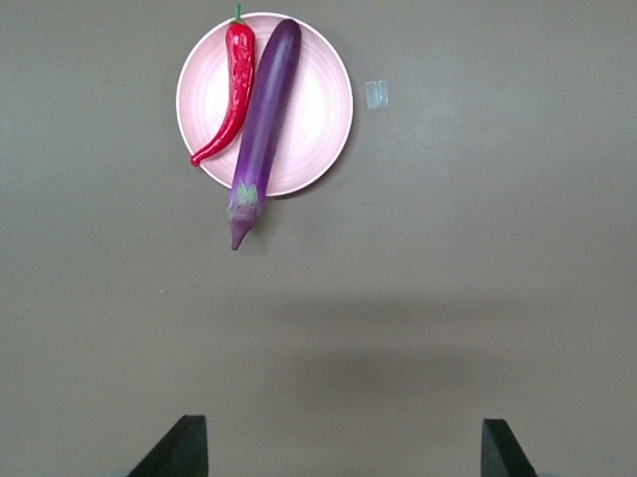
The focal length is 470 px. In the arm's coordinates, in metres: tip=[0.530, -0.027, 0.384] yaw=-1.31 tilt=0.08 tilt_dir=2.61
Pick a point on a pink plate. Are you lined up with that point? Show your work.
Pink plate: at (317, 125)
Going straight down, the gripper lands at: (386, 254)
Offset right in the image ≈ -0.077 m
Offset up in the image ≈ 0.151 m
Image right, in the arm's axes = (cos(yaw), sin(yaw)) = (cos(-1.31), sin(-1.31)) = (0.258, -0.966)
Image up, in the arm's axes = (-sin(yaw), cos(yaw)) = (0.966, 0.258)
Move = offset right × image right + offset up × image up = -0.077 × (0.258, -0.966) + 0.151 × (0.966, 0.258) = (0.126, 0.113) m
New position = tip + move = (0.530, -0.027) + (0.126, 0.113) = (0.656, 0.086) m
Distance to move = √(0.126² + 0.113²) = 0.169 m
Lined up (within 0.02 m)? 0.169 ≥ 0.02, so no
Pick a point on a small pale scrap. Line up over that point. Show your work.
Small pale scrap: at (376, 88)
Going straight down, the gripper lands at: (386, 254)
Offset right in the image ≈ -0.009 m
Offset up in the image ≈ 0.192 m
Image right, in the arm's axes = (cos(yaw), sin(yaw)) = (cos(-1.31), sin(-1.31)) = (0.258, -0.966)
Image up, in the arm's axes = (-sin(yaw), cos(yaw)) = (0.966, 0.258)
Move = offset right × image right + offset up × image up = -0.009 × (0.258, -0.966) + 0.192 × (0.966, 0.258) = (0.183, 0.058) m
New position = tip + move = (0.530, -0.027) + (0.183, 0.058) = (0.713, 0.031) m
Distance to move = √(0.183² + 0.058²) = 0.192 m
Lined up already (within 0.02 m)? 0.192 ≥ 0.02, so no
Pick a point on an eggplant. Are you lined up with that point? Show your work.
Eggplant: at (273, 77)
Going straight down, the gripper lands at: (386, 254)
Offset right in the image ≈ -0.115 m
Offset up in the image ≈ 0.198 m
Image right, in the arm's axes = (cos(yaw), sin(yaw)) = (cos(-1.31), sin(-1.31)) = (0.258, -0.966)
Image up, in the arm's axes = (-sin(yaw), cos(yaw)) = (0.966, 0.258)
Move = offset right × image right + offset up × image up = -0.115 × (0.258, -0.966) + 0.198 × (0.966, 0.258) = (0.162, 0.162) m
New position = tip + move = (0.530, -0.027) + (0.162, 0.162) = (0.692, 0.135) m
Distance to move = √(0.162² + 0.162²) = 0.229 m
Lined up (within 0.02 m)? 0.229 ≥ 0.02, so no
